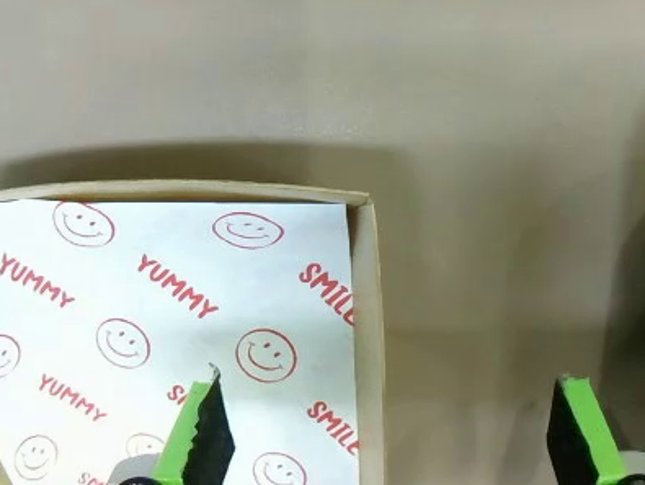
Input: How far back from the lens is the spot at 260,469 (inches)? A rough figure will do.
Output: 7 inches
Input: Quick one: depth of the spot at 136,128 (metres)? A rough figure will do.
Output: 0.16 metres
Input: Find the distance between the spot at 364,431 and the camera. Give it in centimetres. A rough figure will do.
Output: 17 centimetres
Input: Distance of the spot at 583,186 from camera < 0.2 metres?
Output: Yes
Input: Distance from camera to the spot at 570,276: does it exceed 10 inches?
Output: No
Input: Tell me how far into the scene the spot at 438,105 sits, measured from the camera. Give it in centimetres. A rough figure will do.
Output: 14 centimetres
